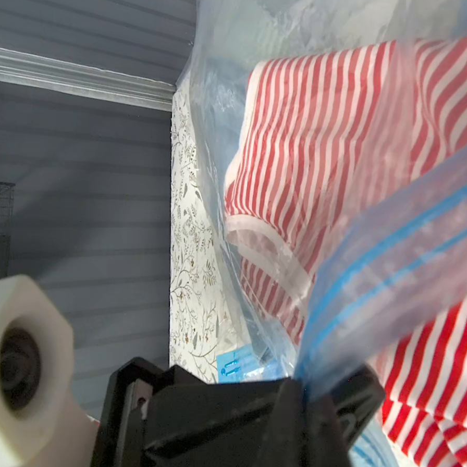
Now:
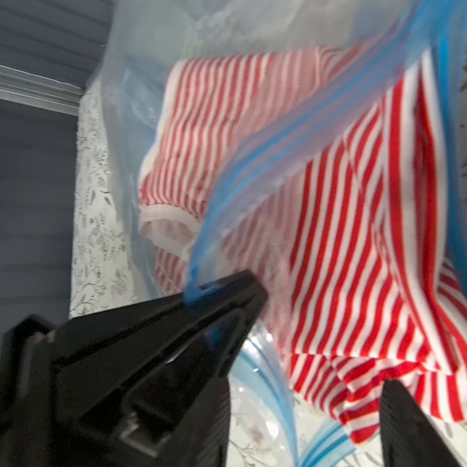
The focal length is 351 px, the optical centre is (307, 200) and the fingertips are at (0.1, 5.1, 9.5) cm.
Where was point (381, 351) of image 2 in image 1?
out of view
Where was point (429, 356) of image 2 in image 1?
out of view
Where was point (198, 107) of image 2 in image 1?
[279, 113]
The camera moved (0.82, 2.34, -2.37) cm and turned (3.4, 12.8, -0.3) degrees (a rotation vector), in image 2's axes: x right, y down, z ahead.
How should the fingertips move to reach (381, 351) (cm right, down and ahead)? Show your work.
Same point in image 1: out of view, so can't triangulate
Depth ~ 16.1 cm
Right of the camera ~ 3.4 cm
Down from the camera ~ 6.5 cm
From the fingertips = (right, down, depth) - fingertips = (3.4, 6.5, 16.1) - (0.1, 5.1, 9.5) = (3.3, 1.4, 6.6) cm
Is that point where the fingertips would close? no
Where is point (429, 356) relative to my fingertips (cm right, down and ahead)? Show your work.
Same point in image 1: out of view, so can't triangulate
Depth ~ 14.7 cm
Right of the camera ~ 5.1 cm
Down from the camera ~ 6.1 cm
From the fingertips = (right, down, depth) - fingertips = (5.1, 6.1, 14.7) - (0.1, 5.1, 9.5) = (5.0, 1.0, 5.2) cm
Is that point where the fingertips would close? no
